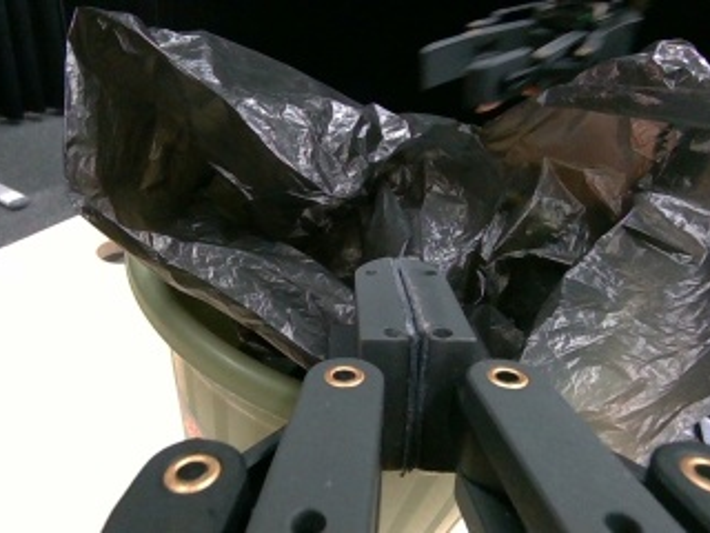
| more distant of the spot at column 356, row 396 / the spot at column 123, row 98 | The spot at column 123, row 98. |
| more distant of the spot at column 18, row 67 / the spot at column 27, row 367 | The spot at column 18, row 67. |
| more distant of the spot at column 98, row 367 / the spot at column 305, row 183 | The spot at column 98, row 367. |
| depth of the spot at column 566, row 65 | 11.1 in. |
